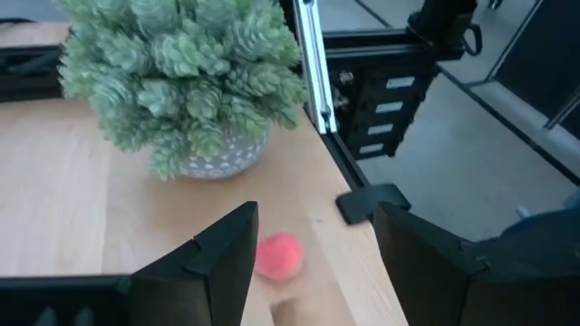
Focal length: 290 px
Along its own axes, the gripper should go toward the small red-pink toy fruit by one inch to the left and two inches down.
